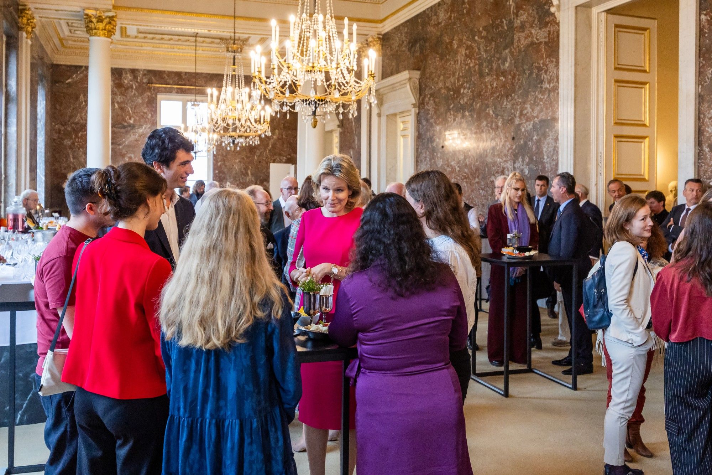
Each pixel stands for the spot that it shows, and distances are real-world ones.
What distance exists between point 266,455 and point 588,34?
760 centimetres

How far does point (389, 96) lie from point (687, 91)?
278 inches

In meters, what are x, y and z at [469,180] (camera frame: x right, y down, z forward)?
(1.86, -0.93, 10.38)

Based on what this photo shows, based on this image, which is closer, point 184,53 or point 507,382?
point 507,382

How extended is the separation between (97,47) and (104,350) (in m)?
11.3

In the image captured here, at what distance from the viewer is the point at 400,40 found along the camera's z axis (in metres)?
12.6

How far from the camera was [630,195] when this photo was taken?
12.2ft

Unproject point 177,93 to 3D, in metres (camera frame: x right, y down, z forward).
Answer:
(-5.03, -4.05, 17.95)

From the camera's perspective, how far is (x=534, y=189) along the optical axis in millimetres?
8852

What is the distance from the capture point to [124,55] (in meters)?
17.3

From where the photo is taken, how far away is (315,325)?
274 centimetres

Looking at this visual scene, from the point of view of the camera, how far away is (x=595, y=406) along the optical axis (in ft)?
16.0

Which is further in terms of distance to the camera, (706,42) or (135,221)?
(706,42)

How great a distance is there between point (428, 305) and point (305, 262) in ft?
3.95

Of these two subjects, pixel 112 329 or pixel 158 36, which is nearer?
pixel 112 329

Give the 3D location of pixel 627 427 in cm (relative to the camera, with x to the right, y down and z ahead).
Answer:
(172, 120, 404)

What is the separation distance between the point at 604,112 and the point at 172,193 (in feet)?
21.4

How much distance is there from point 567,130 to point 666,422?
228 inches

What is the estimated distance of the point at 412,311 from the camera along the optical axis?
2342 mm

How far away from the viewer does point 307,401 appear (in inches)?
121

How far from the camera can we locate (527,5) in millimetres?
8836

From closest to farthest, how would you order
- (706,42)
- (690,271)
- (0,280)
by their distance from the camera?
(690,271) < (0,280) < (706,42)

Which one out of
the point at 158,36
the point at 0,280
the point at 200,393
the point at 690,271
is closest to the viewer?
the point at 200,393
